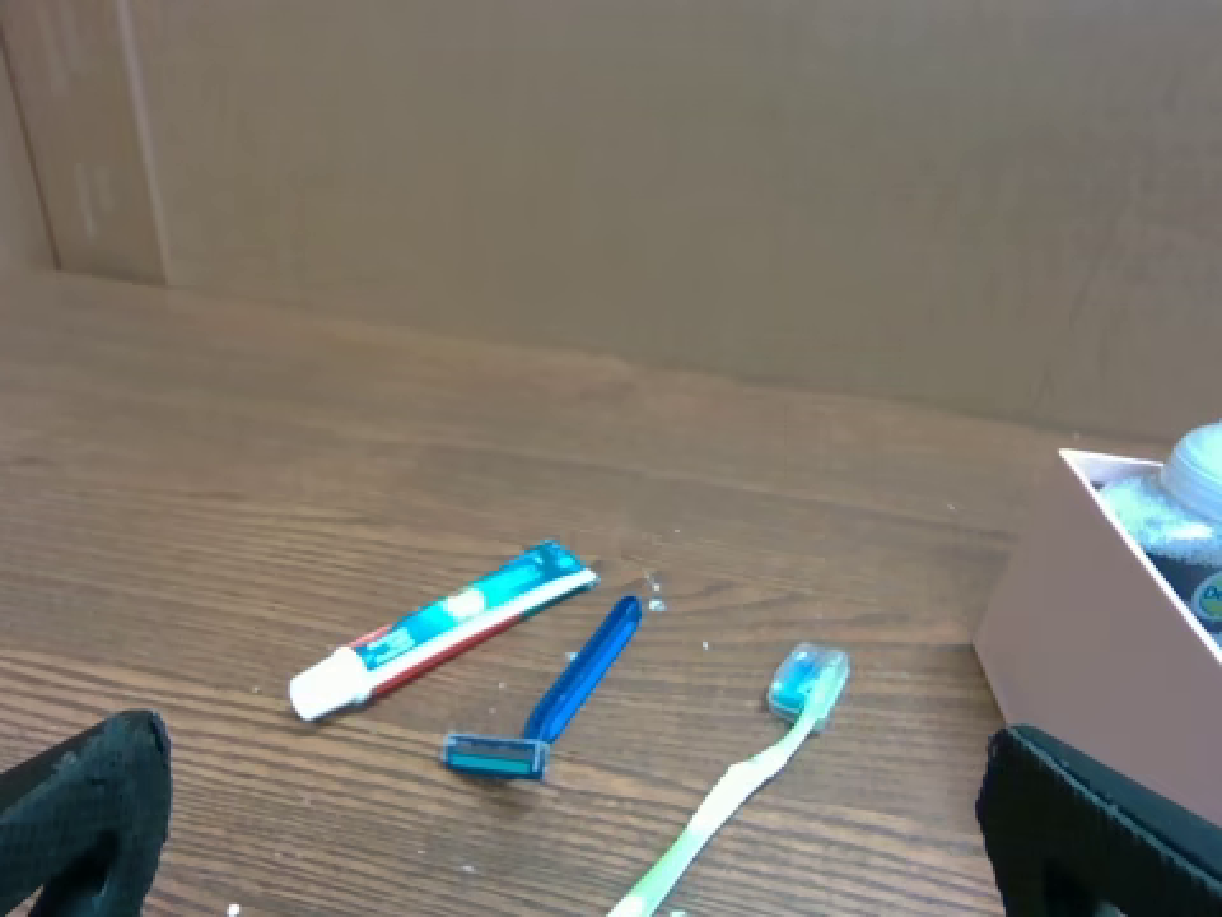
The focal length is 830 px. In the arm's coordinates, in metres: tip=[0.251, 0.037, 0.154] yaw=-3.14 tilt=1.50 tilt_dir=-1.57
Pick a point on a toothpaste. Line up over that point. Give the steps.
Toothpaste: pixel (367, 666)
Going straight down, the gripper lands: below the picture
Error right in the picture ≈ -0.064 m
Error up in the picture ≈ 0.158 m
Picture right, in the arm's axes = (cos(yaw), sin(yaw)) = (cos(-3.14), sin(-3.14)) = (-1.000, -0.002)
Picture up, in the arm's axes = (-sin(yaw), cos(yaw)) = (0.002, -1.000)
Move = error right * picture right + error up * picture up = -0.064 * (-1.000, -0.002) + 0.158 * (0.002, -1.000) = (0.064, -0.158) m
New position = tip + move = (0.251, 0.037) + (0.064, -0.158) = (0.315, -0.121) m
Length of the move = sqrt(0.064^2 + (-0.158)^2) = 0.170 m
Lined up before moving (within 0.02 m)? 0.170 >= 0.02, so no
